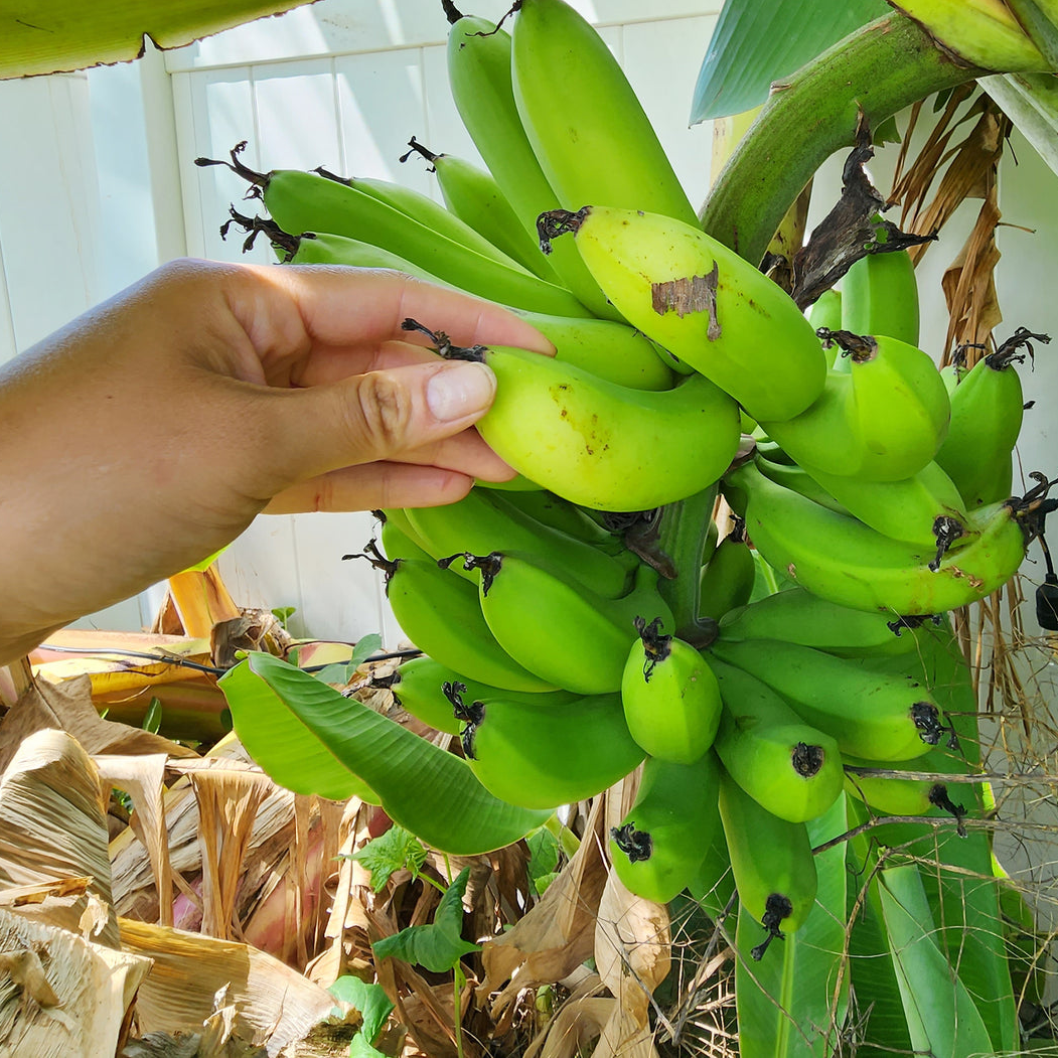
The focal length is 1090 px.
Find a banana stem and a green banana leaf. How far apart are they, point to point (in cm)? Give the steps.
Banana stem: pixel (823, 123), depth ~ 27.8 cm
Green banana leaf: pixel (363, 757), depth ~ 35.5 cm
Gap in the image plane ~ 22.4 cm
Depth gap = 35.5 - 27.8 = 7.7 cm
Straight-line distance = sqrt(gap in the image plane**2 + depth gap**2) = sqrt(22.4**2 + 7.7**2) = 23.7 cm
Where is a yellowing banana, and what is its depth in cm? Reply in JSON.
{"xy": [702, 305], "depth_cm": 25.3}
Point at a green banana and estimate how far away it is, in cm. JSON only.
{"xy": [401, 239], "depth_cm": 32.3}
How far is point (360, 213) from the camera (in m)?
0.322
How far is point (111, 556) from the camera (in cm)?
31.5
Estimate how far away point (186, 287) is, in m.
0.317
